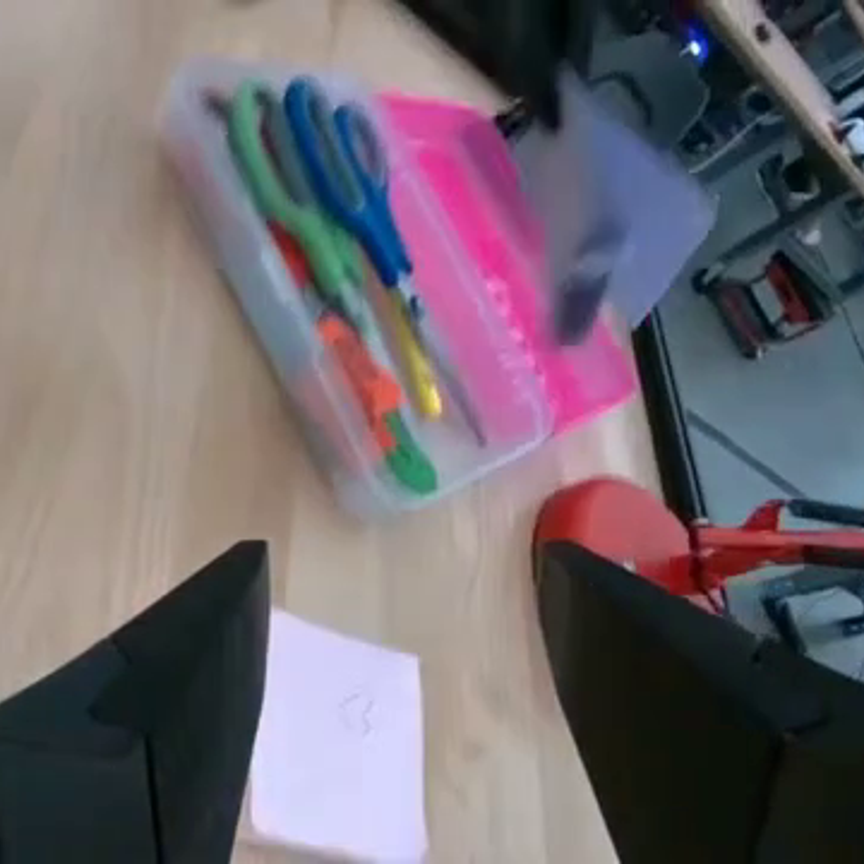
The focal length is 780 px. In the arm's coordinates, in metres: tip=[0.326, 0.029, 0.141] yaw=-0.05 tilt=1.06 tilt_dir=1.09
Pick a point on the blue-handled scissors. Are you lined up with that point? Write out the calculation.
Blue-handled scissors: pixel (337, 140)
Spot straight below the gripper: (30, 738)
Offset right in the image ≈ 0.073 m
Offset up in the image ≈ 0.266 m
Image right, in the arm's axes = (cos(yaw), sin(yaw)) = (cos(-0.05), sin(-0.05)) = (0.999, -0.050)
Image up, in the arm's axes = (-sin(yaw), cos(yaw)) = (0.050, 0.999)
Move = offset right × image right + offset up × image up = 0.073 × (0.999, -0.050) + 0.266 × (0.050, 0.999) = (0.086, 0.262) m
Target = tip + move = (0.326, 0.029) + (0.086, 0.262) = (0.412, 0.291) m
Length of the move = √(0.086² + 0.262²) = 0.276 m
Lined up (within 0.02 m)? 0.276 ≥ 0.02, so no
